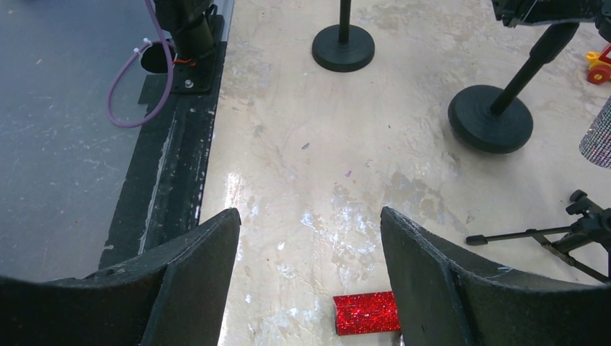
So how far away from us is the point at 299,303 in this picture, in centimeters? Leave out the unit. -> 35.2
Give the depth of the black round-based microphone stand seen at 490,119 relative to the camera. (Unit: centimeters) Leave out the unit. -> 42.2
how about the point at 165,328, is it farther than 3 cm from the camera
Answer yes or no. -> Yes
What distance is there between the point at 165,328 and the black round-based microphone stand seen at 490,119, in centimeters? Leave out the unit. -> 46.0
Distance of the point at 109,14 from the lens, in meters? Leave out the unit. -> 0.617
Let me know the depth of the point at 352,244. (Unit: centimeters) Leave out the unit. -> 38.2
